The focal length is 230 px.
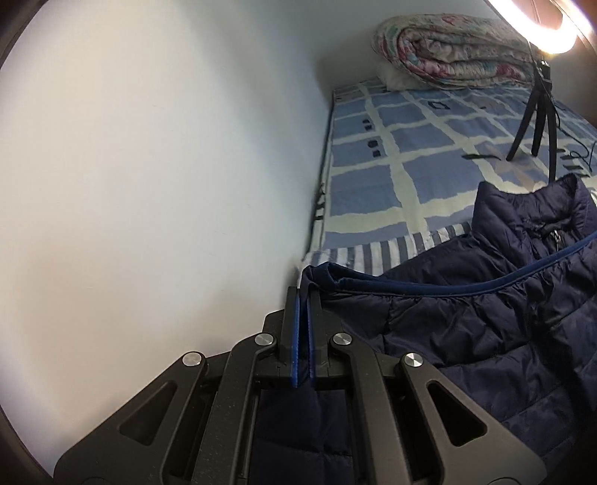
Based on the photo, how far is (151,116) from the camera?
129mm

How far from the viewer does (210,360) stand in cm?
6.5

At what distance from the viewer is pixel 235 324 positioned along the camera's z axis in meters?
0.190

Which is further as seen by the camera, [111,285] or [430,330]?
[430,330]

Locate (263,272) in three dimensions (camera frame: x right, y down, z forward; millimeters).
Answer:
(-39, 40, 245)

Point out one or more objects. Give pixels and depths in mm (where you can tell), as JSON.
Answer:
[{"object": "navy puffer jacket", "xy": [466, 317]}, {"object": "white wall", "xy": [149, 168], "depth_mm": 130}, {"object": "bed", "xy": [410, 157], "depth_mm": 379}]

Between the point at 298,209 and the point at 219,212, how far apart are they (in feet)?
0.576

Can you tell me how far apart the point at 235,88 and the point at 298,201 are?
0.640ft

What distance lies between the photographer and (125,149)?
0.111 metres

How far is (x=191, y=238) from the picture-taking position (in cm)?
16.2

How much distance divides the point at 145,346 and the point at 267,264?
16.4 centimetres

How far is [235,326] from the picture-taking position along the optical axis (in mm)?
189

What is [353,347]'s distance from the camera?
6.9 centimetres

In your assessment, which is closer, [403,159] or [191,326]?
[191,326]

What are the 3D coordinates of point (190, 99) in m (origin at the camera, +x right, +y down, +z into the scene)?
(-0.100, -0.124, 0.167)

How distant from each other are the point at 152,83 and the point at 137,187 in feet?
0.300

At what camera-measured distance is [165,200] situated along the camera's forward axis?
14.2 cm

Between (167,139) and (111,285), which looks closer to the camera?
(111,285)
